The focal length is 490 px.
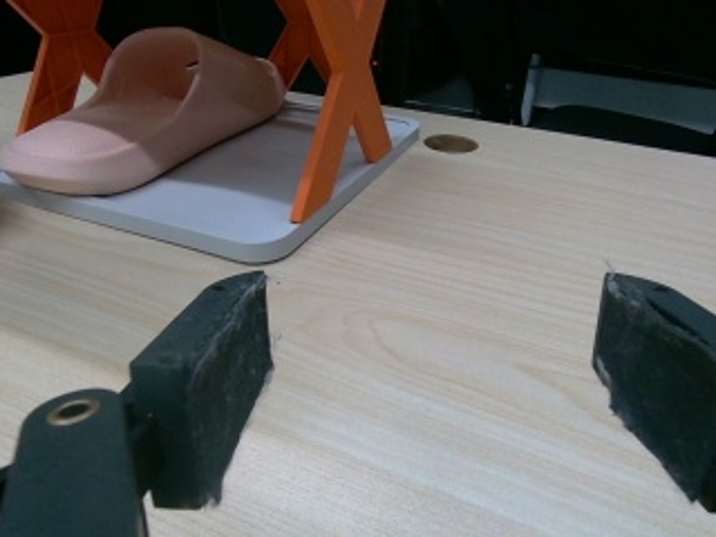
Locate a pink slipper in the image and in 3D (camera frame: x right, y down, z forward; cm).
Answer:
(144,101), at (-17.1, -13.4, 40.0)

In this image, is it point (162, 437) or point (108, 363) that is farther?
point (108, 363)

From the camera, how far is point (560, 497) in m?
0.16

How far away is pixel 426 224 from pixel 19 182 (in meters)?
0.26

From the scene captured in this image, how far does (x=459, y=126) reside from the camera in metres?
0.48

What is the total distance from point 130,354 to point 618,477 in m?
0.20

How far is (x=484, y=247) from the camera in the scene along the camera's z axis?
0.29 metres

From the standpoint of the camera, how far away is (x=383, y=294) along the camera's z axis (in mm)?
249

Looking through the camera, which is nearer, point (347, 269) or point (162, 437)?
point (162, 437)

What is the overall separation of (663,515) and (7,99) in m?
0.66

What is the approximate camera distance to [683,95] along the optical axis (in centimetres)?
149.5

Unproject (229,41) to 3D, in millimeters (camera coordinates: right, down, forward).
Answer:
(-470, -835, 1812)

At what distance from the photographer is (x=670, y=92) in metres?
1.52

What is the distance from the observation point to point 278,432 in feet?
0.59

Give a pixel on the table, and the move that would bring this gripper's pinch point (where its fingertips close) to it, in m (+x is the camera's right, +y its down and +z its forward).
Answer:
[497, 325], offset (0.051, 0.021, 0.118)

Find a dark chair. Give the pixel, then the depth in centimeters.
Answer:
[627, 128], 113.3 centimeters

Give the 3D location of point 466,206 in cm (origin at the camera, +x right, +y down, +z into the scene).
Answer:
(7.5, -4.2, 33.1)

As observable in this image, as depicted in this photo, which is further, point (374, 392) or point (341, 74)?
point (341, 74)

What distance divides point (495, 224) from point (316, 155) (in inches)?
4.83

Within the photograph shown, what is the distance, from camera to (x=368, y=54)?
11.92 inches
